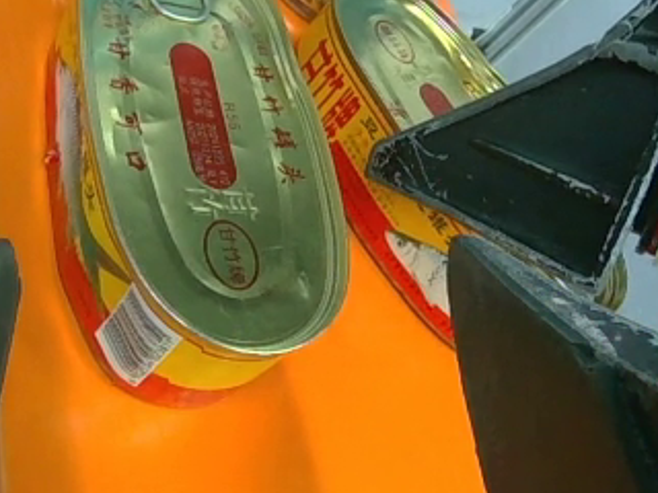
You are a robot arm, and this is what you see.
- depth from camera for the point at [593, 206]
[A] 4.8in
[B] 8.7in
- [B] 8.7in
- Tell me how far into the scene the point at [118, 218] sits, measured from the camera.
[A] 7.2in
[B] 13.1in
- [A] 7.2in
- depth of the point at [212, 50] relative to the point at [282, 323], how much more
[A] 2.7in
[B] 0.7in
[C] 1.4in
[D] 0.4in
- [C] 1.4in
- Quick one: depth of the point at [634, 358]?
[A] 2.0in
[B] 0.6in
[C] 3.7in
[D] 1.1in
- [C] 3.7in
- What's the camera depth reading for the point at [64, 196]?
[A] 17.4in
[B] 3.8in
[C] 37.1in
[D] 8.1in
- [D] 8.1in
- How far off is the point at [473, 153] from whoever took this picture?
[A] 9.3in
[B] 17.9in
- [A] 9.3in
- Roughly how far is the point at [473, 153] from the point at [593, 206] in the actual scene?
[A] 0.4in
[B] 0.8in
[C] 1.4in
[D] 0.2in
- [C] 1.4in
